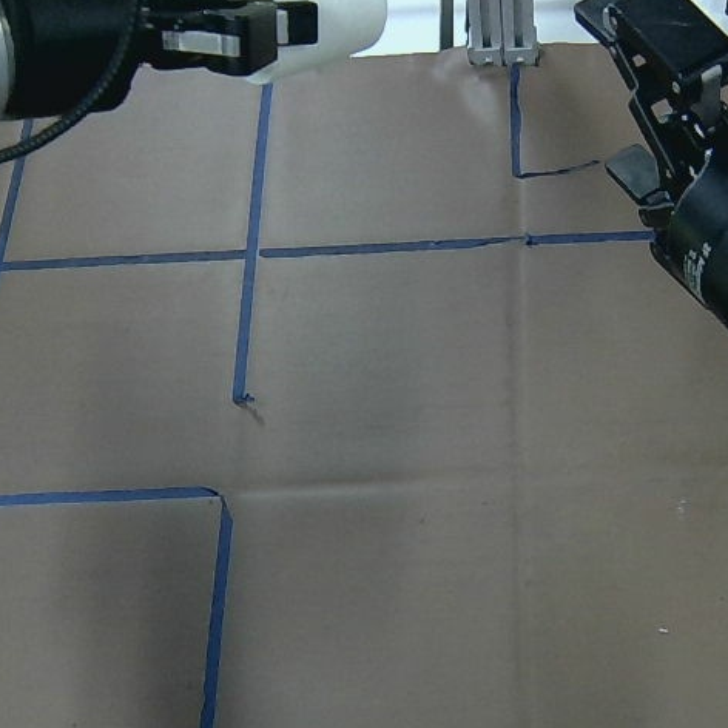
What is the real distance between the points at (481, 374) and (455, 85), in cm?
33.1
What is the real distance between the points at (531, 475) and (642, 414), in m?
0.109
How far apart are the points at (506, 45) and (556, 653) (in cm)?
60.0
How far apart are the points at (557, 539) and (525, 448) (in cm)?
8.5
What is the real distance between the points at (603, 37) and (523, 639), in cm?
46.9
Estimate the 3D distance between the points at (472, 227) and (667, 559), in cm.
36.5
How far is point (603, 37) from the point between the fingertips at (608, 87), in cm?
5.6
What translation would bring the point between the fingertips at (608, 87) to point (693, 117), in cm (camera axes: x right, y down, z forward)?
2.6, 4.7, -9.0
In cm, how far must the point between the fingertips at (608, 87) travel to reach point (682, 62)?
11.6
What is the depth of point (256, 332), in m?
0.957
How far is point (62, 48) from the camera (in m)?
0.477
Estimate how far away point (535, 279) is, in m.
0.964
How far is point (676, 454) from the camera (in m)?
0.884
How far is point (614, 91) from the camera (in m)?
1.049
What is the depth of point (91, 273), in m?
0.994
